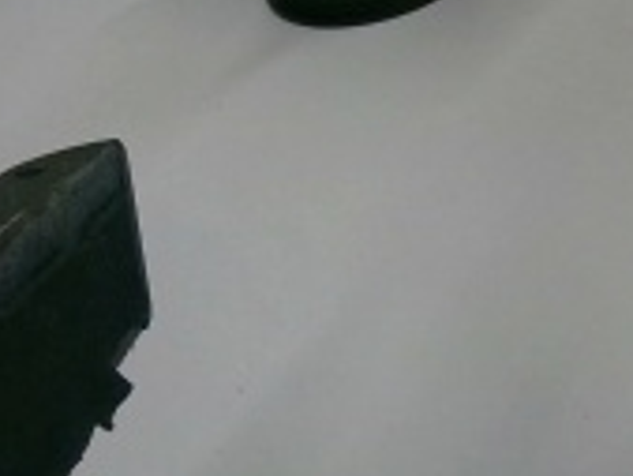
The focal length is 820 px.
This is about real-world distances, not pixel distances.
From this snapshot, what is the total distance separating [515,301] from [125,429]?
0.291 feet

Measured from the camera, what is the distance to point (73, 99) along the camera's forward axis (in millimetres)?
304

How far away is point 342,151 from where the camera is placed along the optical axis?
23.6cm

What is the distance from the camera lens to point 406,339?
17.9 cm

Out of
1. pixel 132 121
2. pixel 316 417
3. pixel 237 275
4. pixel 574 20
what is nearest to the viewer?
pixel 316 417

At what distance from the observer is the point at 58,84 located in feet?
1.035

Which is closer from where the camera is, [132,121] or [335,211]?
[335,211]

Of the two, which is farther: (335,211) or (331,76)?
(331,76)

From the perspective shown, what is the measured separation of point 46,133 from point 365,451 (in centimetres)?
18.0

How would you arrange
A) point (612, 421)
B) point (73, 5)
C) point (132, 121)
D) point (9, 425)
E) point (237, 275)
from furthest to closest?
point (73, 5) > point (132, 121) > point (237, 275) > point (612, 421) > point (9, 425)

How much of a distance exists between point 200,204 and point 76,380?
0.152 meters

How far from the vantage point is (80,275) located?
0.293 ft

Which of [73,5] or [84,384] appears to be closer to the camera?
[84,384]

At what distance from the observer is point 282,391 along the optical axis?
18.0 cm

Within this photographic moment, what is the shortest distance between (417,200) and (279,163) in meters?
0.049

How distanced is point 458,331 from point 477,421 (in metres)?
0.023

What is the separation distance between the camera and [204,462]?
17.3 cm

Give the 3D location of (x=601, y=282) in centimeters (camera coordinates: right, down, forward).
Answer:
(6.3, 1.0, 17.3)

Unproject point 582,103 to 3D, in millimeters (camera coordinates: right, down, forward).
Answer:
(75, -38, 221)

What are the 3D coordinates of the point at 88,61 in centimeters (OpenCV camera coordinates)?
(-8.4, -6.7, 32.3)

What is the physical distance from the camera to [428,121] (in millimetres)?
235

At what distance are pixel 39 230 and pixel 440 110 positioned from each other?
0.561 ft

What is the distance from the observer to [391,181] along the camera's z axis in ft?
0.723
